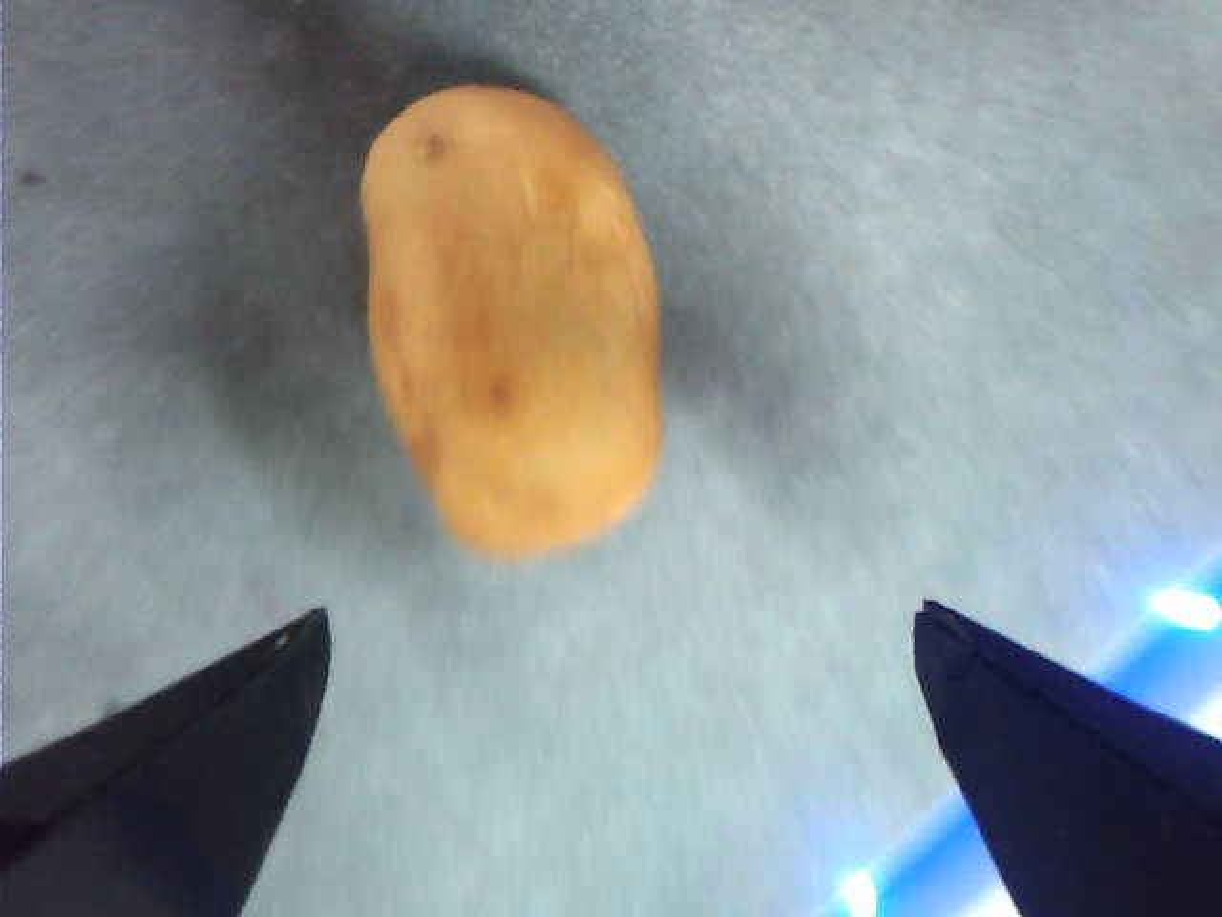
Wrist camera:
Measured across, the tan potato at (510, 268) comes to 5.6 cm.
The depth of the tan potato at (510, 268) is 16.0 cm.
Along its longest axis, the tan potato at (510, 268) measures 9.3 cm.
